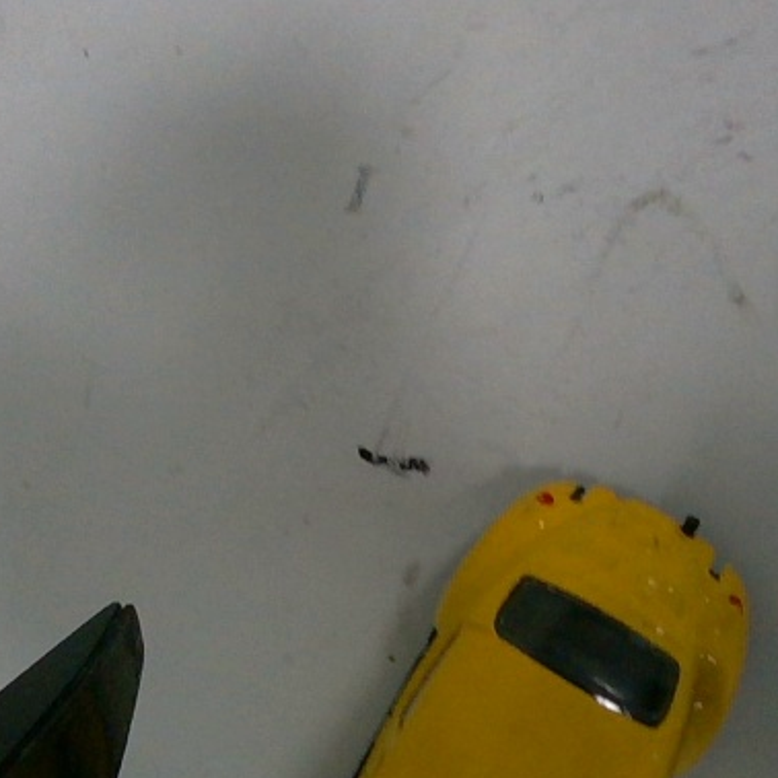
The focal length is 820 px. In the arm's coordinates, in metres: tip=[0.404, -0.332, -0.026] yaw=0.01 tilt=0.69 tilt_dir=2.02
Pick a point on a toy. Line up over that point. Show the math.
Toy: pixel (540, 737)
Where the gripper would land: (488, 596)
Offset right in the picture ≈ 0.008 m
Offset up in the picture ≈ -0.018 m
Picture right, in the arm's axes = (cos(yaw), sin(yaw)) = (cos(0.01), sin(0.01)) = (1.000, 0.010)
Picture up, in the arm's axes = (-sin(yaw), cos(yaw)) = (-0.010, 1.000)
Move = offset right × picture right + offset up × picture up = 0.008 × (1.000, 0.010) + (-0.018) × (-0.010, 1.000) = (0.008, -0.018) m
Target = tip + move = (0.404, -0.332) + (0.008, -0.018) = (0.412, -0.350) m
Length of the move = √(0.008² + (-0.018)²) = 0.01970 m
Lined up before moving (within 0.02 m)? 0.01970 < 0.02, so yes
